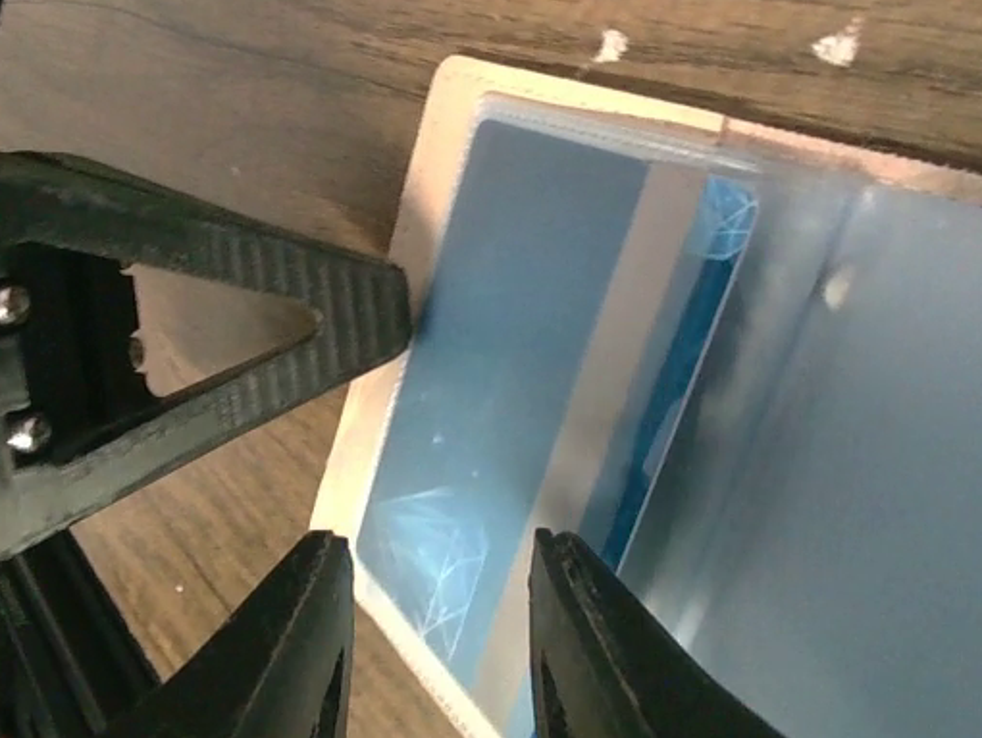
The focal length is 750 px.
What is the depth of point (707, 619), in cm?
10.0
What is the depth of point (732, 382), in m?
0.097
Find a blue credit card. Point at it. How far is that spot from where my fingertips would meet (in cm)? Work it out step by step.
Where the fingertips would meet: at (441, 577), depth ≈ 9.5 cm
Blue credit card: at (590, 259), depth ≈ 10.8 cm
Forward = object depth - fingertip depth = 10.8 - 9.5 = 1.3 cm
Right of the fingertips ≈ 2.2 cm
Down from the fingertips ≈ -4.1 cm
Distance = sqrt(forward^2 + right^2 + down^2) = sqrt(1.3^2 + 2.2^2 + (-4.1)^2) = 4.8 cm
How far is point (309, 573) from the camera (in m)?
0.079
